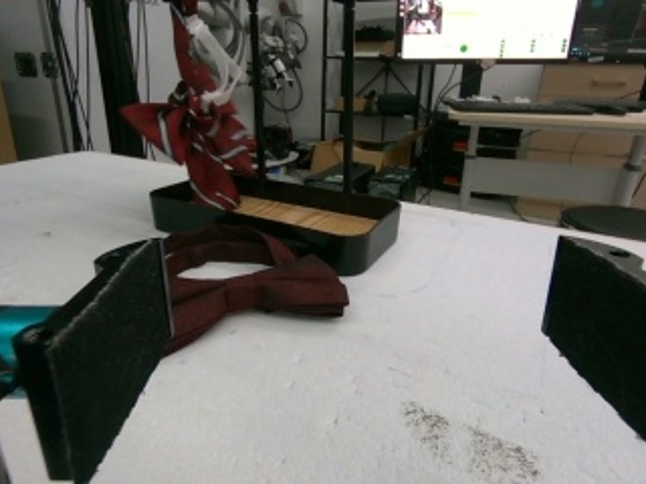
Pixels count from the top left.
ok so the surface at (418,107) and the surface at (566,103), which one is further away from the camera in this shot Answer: The surface at (418,107).
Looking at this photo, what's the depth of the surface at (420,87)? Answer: About 287 cm.
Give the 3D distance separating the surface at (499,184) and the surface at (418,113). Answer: About 126 cm.
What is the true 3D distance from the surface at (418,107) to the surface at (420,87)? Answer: About 13 cm.
